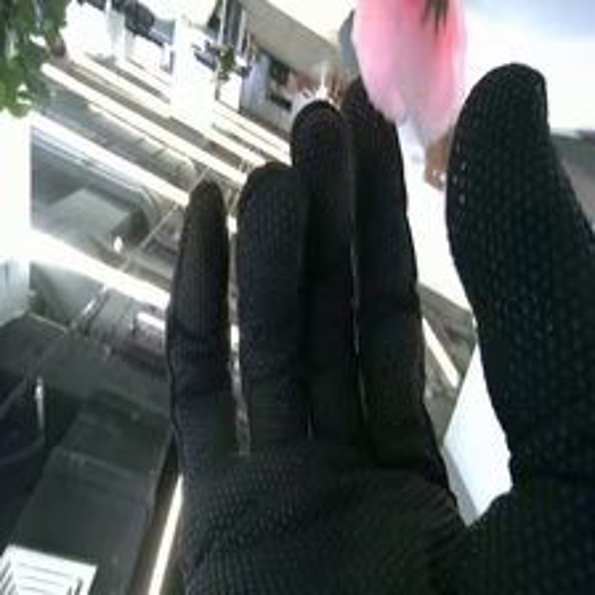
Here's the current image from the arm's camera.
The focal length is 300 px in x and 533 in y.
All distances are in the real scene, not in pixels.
pixel <19, 399> distance from pixel <9, 269>:
0.86 m
depth to pixel <17, 107>:
2.27 m
viewer distance to pixel <9, 269>:
2.90 m
depth to pixel <19, 399>:
2.54 m
depth of pixel <62, 399>:
2.65 m
pixel <498, 444> depth (from camera):
2.85 m
distance pixel <62, 399> to pixel <498, 444>:
4.01 m
